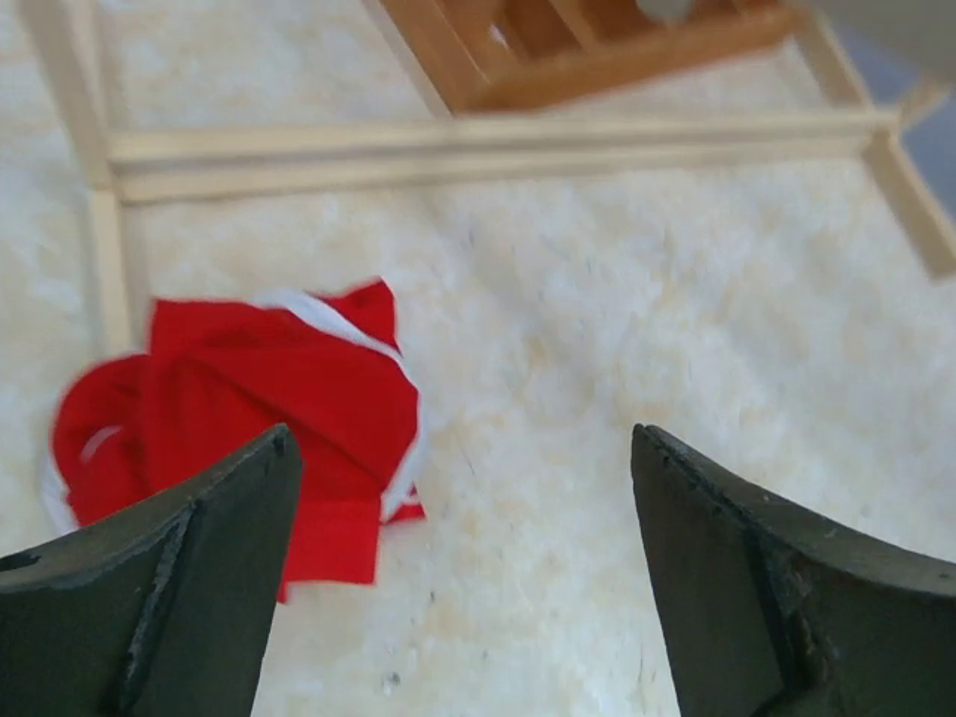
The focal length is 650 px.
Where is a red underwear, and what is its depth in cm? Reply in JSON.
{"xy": [254, 389], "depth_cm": 23.4}
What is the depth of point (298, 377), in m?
0.246
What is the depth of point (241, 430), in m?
0.238
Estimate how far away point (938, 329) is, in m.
0.494
